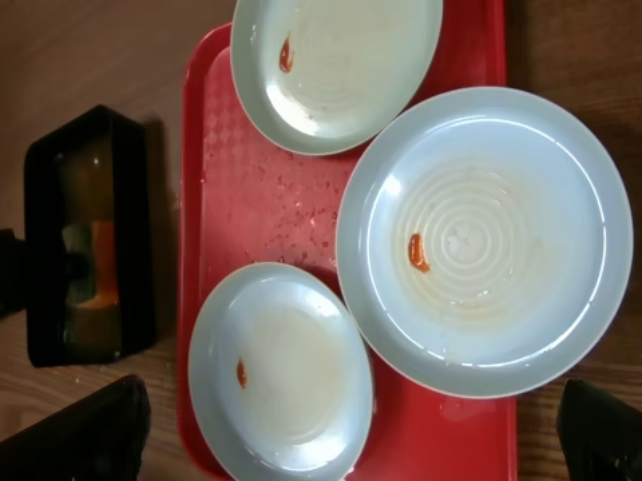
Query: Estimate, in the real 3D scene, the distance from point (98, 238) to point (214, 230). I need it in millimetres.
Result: 159 mm
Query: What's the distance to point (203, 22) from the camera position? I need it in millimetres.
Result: 445 mm
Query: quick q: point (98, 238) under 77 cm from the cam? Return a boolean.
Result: true
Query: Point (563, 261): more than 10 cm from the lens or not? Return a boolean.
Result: true
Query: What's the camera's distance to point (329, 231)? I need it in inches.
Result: 13.5 in
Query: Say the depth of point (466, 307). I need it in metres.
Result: 0.272 m
